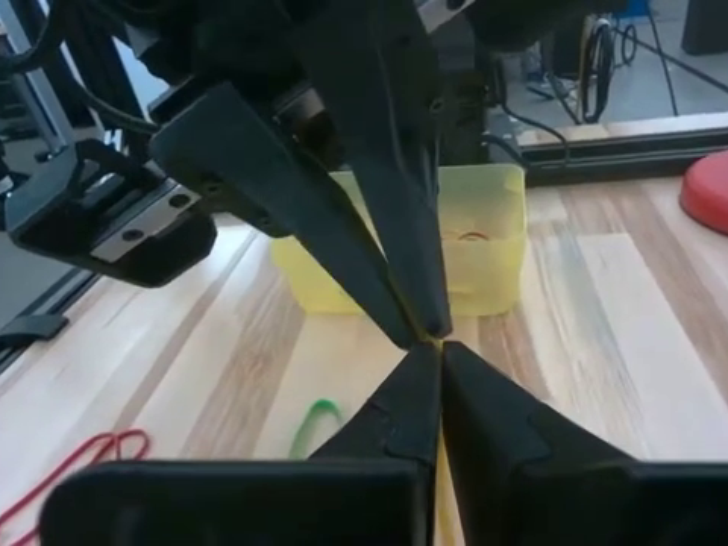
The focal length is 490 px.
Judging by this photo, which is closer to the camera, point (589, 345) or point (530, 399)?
point (530, 399)

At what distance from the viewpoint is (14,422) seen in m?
0.341

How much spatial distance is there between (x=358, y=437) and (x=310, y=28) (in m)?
0.093

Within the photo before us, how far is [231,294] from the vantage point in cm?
43.1

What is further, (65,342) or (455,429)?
(65,342)

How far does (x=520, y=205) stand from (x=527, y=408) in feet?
0.988

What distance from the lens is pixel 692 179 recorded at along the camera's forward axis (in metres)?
0.422

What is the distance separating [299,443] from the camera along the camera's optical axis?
0.285 meters

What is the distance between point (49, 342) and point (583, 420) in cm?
40.9

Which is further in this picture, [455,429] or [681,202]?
[681,202]

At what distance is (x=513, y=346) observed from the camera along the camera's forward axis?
32.0 centimetres

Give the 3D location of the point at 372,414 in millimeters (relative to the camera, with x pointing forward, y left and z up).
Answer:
(71, -1, -21)

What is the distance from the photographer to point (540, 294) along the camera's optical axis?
1.185 ft

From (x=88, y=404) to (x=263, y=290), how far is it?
15.1 cm

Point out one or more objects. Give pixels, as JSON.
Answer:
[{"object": "yellow strip", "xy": [439, 461]}]

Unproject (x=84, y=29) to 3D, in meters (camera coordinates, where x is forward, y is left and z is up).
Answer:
(0.486, 0.267, 0.233)

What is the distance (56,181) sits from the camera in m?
0.143

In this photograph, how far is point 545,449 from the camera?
2.36 inches
